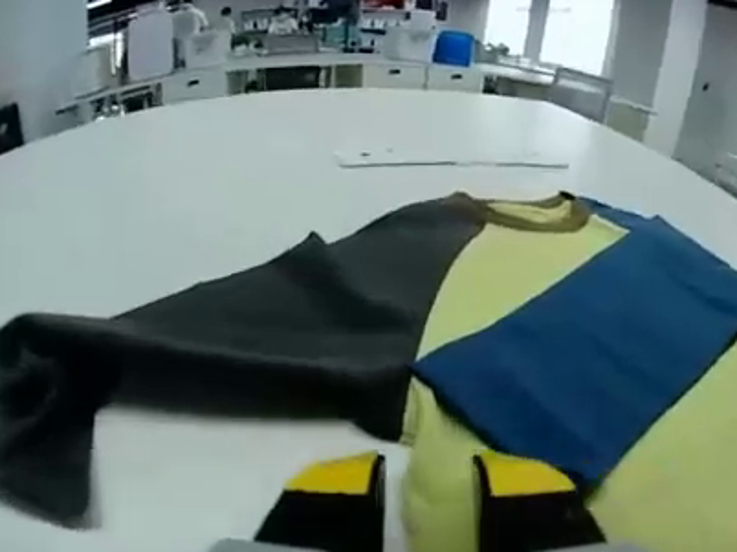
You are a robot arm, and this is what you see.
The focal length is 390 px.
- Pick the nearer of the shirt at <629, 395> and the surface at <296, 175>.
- the shirt at <629, 395>
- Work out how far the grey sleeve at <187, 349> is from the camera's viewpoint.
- about 145 millimeters
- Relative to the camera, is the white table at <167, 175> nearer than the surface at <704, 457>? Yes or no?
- no
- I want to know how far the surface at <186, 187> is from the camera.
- about 349 millimeters
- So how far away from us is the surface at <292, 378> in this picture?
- about 152 millimeters
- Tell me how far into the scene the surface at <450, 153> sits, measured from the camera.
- about 447 millimeters
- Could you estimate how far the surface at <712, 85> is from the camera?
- about 2912 millimeters
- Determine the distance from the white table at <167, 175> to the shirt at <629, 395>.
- about 457 millimeters
